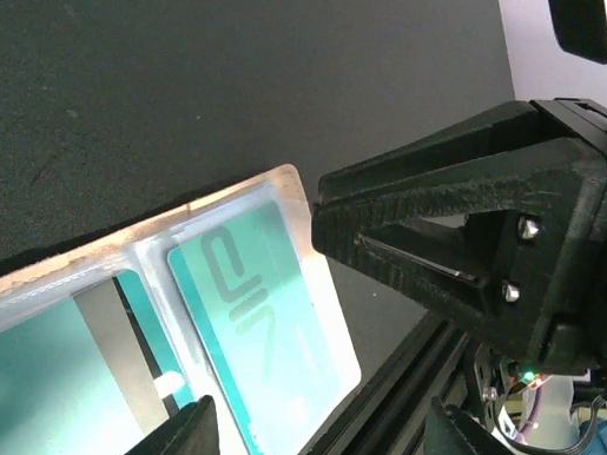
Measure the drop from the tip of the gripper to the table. About 66 mm
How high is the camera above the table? About 125 mm
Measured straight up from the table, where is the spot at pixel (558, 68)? About 45 mm
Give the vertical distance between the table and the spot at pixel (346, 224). About 46 mm
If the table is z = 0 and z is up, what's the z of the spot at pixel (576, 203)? About 109 mm
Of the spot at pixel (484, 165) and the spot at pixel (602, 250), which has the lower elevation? The spot at pixel (484, 165)
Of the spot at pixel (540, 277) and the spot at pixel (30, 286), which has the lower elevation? The spot at pixel (30, 286)
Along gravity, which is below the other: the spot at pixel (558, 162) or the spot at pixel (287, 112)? The spot at pixel (287, 112)
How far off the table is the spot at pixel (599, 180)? About 115 mm
